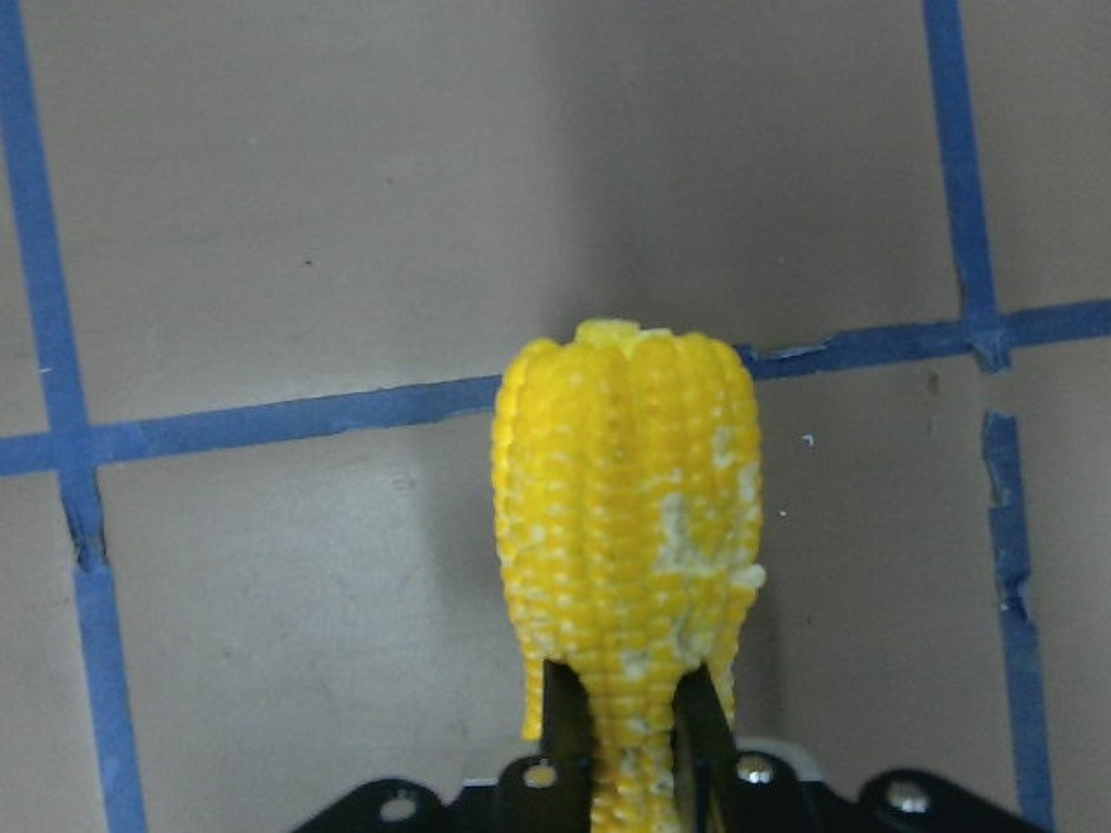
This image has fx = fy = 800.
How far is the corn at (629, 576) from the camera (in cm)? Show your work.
Physical size ≈ 5.1 cm
Endpoints: (503, 581), (762, 571)
Apparent size = √((762 - 503)² + (581 - 571)²) = 259 px
Depth = focal length × physical size / apparent size = 800 × 5.1 / 259 = 15.8 cm
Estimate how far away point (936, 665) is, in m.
0.228
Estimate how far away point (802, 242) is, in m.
0.223
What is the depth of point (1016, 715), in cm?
22.9
